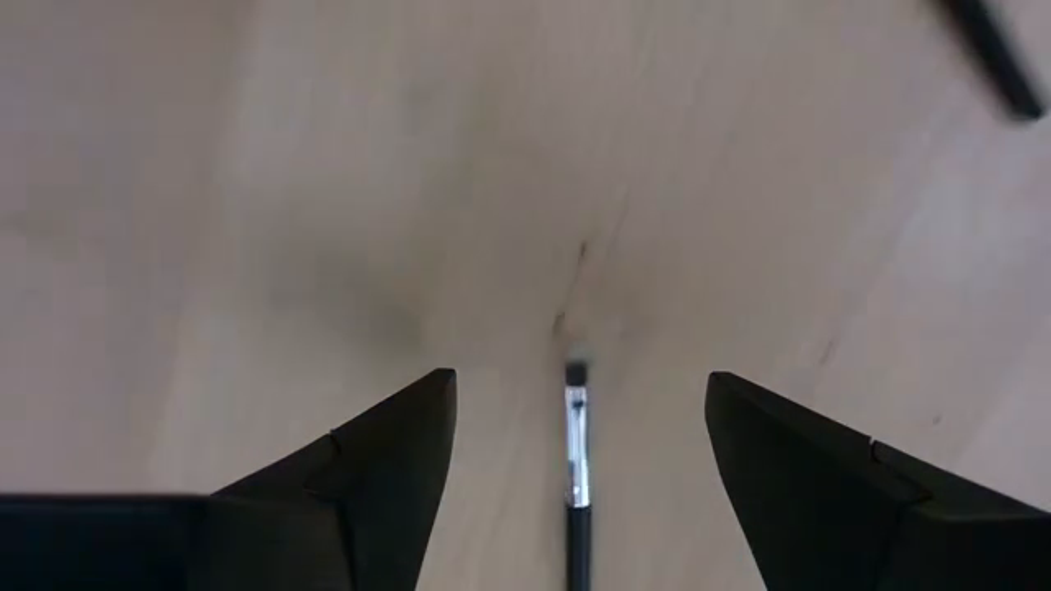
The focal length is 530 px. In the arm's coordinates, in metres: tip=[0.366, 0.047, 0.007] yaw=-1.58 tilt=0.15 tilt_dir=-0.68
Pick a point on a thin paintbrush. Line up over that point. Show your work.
Thin paintbrush: pixel (573, 476)
Spot straight below the gripper: (569, 371)
Error right in the picture ≈ 0.001 m
Error up in the picture ≈ -0.028 m
Picture right, in the arm's axes = (cos(yaw), sin(yaw)) = (cos(-1.58), sin(-1.58)) = (-0.009, -1.000)
Picture up, in the arm's axes = (-sin(yaw), cos(yaw)) = (1.000, -0.009)
Move = error right · picture right + error up · picture up = 0.001 · (-0.009, -1.000) + (-0.028) · (1.000, -0.009) = (-0.028, -0.001) m
New position = tip + move = (0.366, 0.047) + (-0.028, -0.001) = (0.338, 0.046) m
Length of the move = √((-0.028)² + (-0.001)²) = 0.028 m
Already lined up (within 0.02 m)? 0.028 ≥ 0.02, so no
